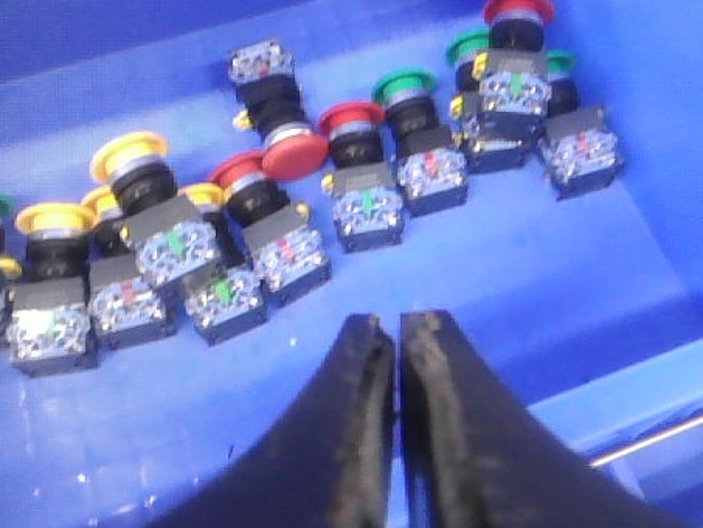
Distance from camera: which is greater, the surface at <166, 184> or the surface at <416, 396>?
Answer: The surface at <166, 184>.
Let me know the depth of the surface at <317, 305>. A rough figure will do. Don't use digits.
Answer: Four hundred four millimetres.
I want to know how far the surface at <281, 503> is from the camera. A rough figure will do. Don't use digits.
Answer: Sixty-seven millimetres.
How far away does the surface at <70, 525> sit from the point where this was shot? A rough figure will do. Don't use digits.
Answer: Three hundred sixty-eight millimetres.
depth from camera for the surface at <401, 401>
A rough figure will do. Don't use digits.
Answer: One hundred sixteen millimetres.
